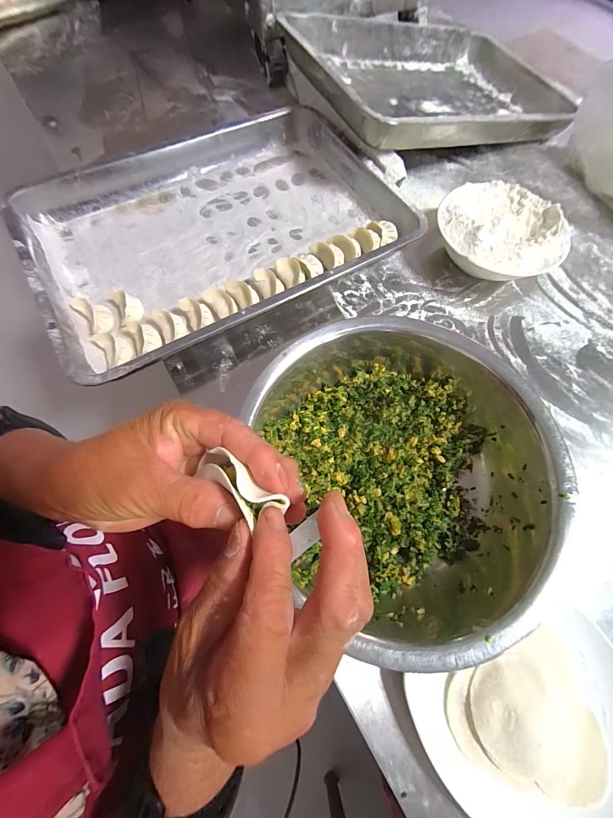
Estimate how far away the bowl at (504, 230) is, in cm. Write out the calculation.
Endpoints: (439, 230), (571, 230)
True size ≈ 18.1 cm
Apparent size = 571 - 439 = 132 px
Focal length ≈ 300 px
Distance = focal length · true size / apparent size = 300 · 18.1 / 132 = 41.1 cm
